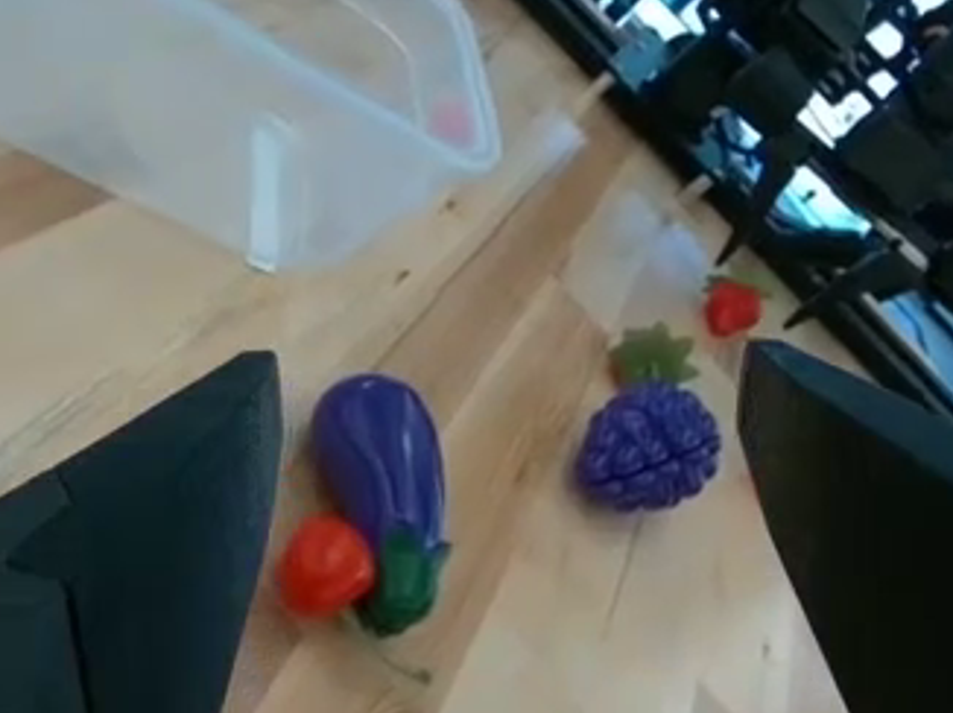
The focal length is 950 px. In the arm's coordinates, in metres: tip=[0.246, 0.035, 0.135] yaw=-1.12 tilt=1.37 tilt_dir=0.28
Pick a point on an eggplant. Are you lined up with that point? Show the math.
Eggplant: at (372, 428)
Where the gripper would land if lowered vertically: below the picture
Offset right in the picture ≈ 0.068 m
Offset up in the picture ≈ 0.115 m
Picture right, in the arm's axes = (cos(yaw), sin(yaw)) = (cos(-1.12), sin(-1.12)) = (0.436, -0.900)
Picture up, in the arm's axes = (-sin(yaw), cos(yaw)) = (0.900, 0.436)
Move = offset right * picture right + offset up * picture up = 0.068 * (0.436, -0.900) + 0.115 * (0.900, 0.436) = (0.133, -0.011) m
Goal = tip + move = (0.246, 0.035) + (0.133, -0.011) = (0.379, 0.024) m
Distance to move = sqrt(0.133^2 + (-0.011)^2) = 0.133 m
Lined up (within 0.02 m)? 0.133 >= 0.02, so no
